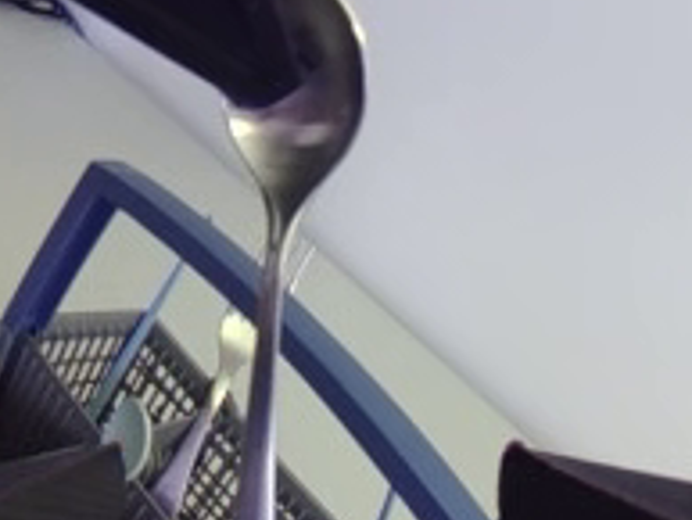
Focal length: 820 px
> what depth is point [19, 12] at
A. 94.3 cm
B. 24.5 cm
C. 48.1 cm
A.
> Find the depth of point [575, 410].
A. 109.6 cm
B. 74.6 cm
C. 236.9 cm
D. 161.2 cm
B.
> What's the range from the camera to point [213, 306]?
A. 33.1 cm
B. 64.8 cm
B.
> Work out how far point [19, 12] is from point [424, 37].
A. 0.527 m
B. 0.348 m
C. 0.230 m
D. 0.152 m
A.
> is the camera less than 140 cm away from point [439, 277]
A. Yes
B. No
A.
